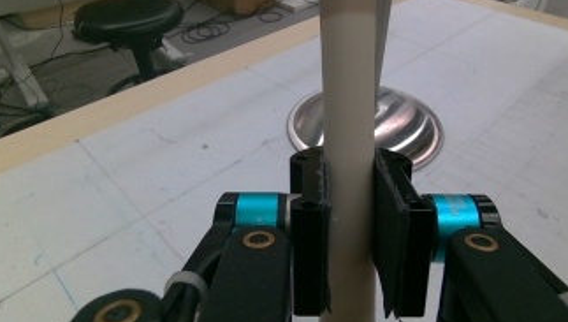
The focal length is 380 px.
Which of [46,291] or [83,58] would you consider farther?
[83,58]

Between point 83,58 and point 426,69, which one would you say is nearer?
point 426,69

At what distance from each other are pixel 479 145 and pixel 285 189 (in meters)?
0.185

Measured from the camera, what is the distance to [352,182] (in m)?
0.094

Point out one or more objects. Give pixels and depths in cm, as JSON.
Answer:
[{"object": "ladle", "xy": [352, 83], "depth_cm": 8.9}]

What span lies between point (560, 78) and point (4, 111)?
1841 mm

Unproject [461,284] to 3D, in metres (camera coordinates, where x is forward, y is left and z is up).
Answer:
(0.063, -0.030, -0.021)

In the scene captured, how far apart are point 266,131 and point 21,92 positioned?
1611mm

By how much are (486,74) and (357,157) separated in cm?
42.2

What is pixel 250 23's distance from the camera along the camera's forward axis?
2261mm

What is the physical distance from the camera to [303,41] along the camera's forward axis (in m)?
0.557

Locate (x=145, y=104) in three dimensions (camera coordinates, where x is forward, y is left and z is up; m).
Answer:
(0.427, 0.150, 0.061)

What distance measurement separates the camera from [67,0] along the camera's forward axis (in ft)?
6.040

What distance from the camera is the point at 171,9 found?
1201 millimetres

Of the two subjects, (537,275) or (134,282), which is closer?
(537,275)

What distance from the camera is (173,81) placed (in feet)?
1.538

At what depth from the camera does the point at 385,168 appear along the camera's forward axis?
93 mm

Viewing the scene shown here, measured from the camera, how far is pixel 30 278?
25.8cm
